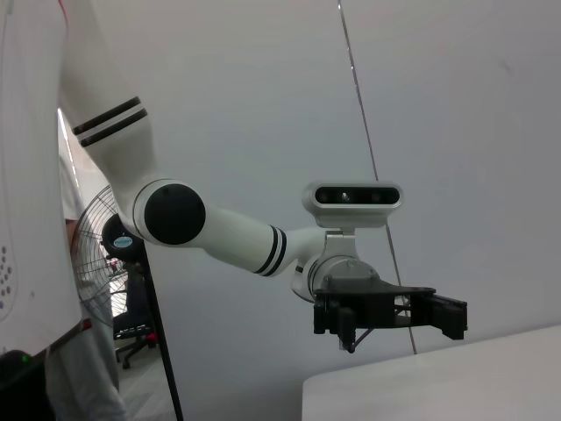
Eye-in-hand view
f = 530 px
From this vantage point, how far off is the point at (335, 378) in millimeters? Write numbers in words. Eight hundred fifty-one millimetres.
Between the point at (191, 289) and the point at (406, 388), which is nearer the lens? The point at (406, 388).
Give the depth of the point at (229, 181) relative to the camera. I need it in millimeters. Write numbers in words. Eight hundred seventy-nine millimetres.
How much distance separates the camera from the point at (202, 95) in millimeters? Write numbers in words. Eight hundred seventy-two millimetres.
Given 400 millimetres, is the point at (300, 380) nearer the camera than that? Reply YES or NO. NO.
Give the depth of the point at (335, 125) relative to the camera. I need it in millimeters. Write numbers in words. Eight hundred sixty-two millimetres.
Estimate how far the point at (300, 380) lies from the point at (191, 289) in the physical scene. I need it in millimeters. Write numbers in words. Two hundred thirty-six millimetres.
